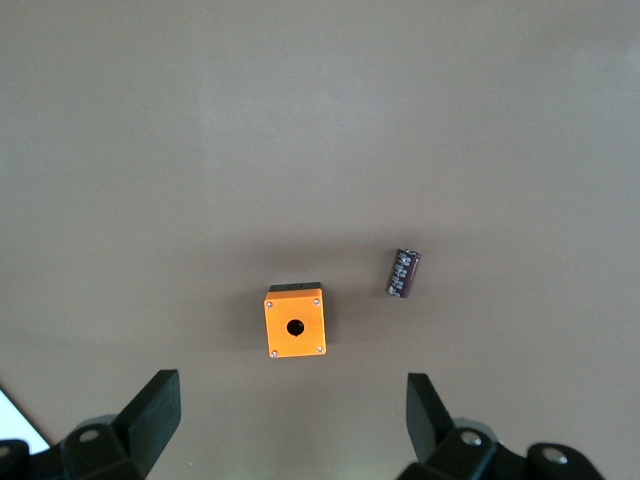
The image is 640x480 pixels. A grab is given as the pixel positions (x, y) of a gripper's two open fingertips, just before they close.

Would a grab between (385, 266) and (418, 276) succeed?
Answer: Yes

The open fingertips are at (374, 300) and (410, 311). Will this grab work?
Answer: No

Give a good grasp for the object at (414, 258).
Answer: [[385, 266], [418, 275]]

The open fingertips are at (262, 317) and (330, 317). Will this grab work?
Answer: Yes

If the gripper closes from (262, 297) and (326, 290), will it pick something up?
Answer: Yes

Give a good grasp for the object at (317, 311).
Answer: [[262, 320], [330, 315]]

